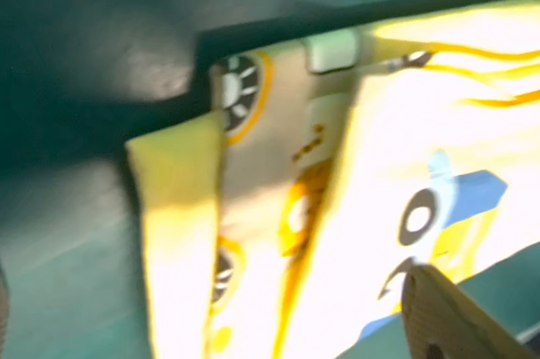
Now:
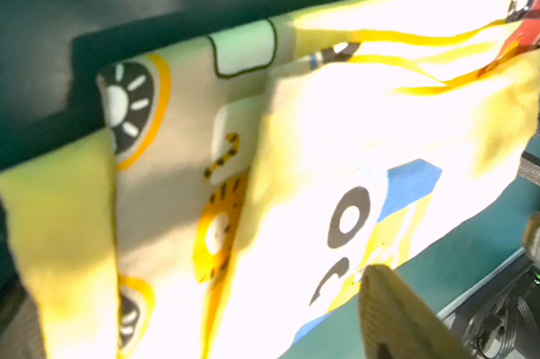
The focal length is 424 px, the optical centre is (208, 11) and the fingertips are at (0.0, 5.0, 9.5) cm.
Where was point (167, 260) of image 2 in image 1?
[258, 230]
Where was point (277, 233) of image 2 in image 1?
[353, 220]
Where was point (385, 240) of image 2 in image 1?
[450, 248]
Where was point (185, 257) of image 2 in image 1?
[272, 230]
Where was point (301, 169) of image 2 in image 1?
[377, 163]
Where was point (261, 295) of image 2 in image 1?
[336, 279]
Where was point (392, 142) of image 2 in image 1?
[459, 149]
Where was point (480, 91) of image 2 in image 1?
out of view
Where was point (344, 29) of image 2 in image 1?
[419, 40]
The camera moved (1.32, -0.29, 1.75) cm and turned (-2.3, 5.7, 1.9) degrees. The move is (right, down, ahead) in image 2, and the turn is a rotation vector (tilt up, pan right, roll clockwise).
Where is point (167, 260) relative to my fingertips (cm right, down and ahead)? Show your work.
Match in image 1: (258, 230)
Lens distortion: small
Corrected for the turn = (258, 230) rotated by (2.3, -5.7, -1.9) degrees = (222, 206)
Parallax in x = 222 - 167 = 55 px
Pixels from centre = 222 - 208 = 14 px
Depth = (focal length * move right - pixels from centre * move ahead) / parallax = (424 * 1.32 - 14 * 1.75) / 55 = (559.68 - 24.5) / 55 = 535.18 / 55 = 9.7 cm
Right of the camera ≈ -0.9 cm
Down from the camera ≈ 5.4 cm
From the fingertips = (right, down, depth) - fingertips = (-0.9, 5.4, 9.7) - (0.0, 5.0, 9.5) = (-0.9, 0.4, 0.2) cm
Would the fingertips close on that exact spot? yes
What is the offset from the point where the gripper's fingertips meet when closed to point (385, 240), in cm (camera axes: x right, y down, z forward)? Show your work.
Match in image 1: (450, 248)
Lens distortion: small
Corrected for the turn = (450, 248) rotated by (2.3, -5.7, -1.9) degrees = (400, 208)
Parallax in y = 208 - 240 = -32 px
Pixels from centre = 208 - 11 = 197 px
Depth = (focal length * move down - pixels from centre * move ahead) / parallax = (424 * (-0.29) - 197 * 1.75) / (-32) = (-122.96 - 344.75) / (-32) = -467.71 / (-32) = 14.6 cm
Right of the camera ≈ 6.1 cm
Down from the camera ≈ 7.4 cm
From the fingertips = (right, down, depth) - fingertips = (6.1, 7.4, 14.6) - (0.0, 5.0, 9.5) = (6.1, 2.4, 5.1) cm
Would the fingertips close on that exact spot? no
